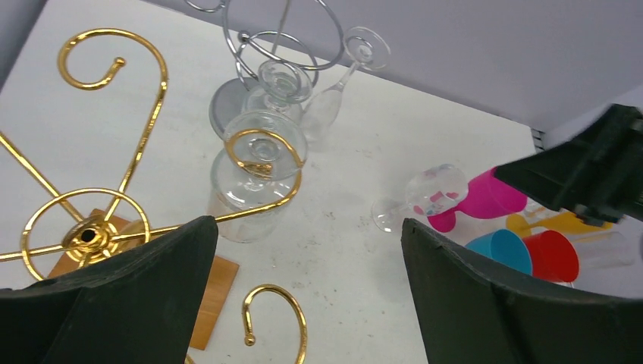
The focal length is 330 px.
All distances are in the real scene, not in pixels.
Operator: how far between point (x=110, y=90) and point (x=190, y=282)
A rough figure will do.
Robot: about 21 inches
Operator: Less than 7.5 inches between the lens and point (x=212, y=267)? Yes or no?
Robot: no
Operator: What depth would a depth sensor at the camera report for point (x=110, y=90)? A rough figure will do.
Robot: about 21 inches
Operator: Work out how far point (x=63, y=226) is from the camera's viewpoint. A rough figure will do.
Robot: about 17 inches
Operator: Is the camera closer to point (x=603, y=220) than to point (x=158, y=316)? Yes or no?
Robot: no
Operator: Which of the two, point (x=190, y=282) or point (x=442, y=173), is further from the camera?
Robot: point (x=442, y=173)
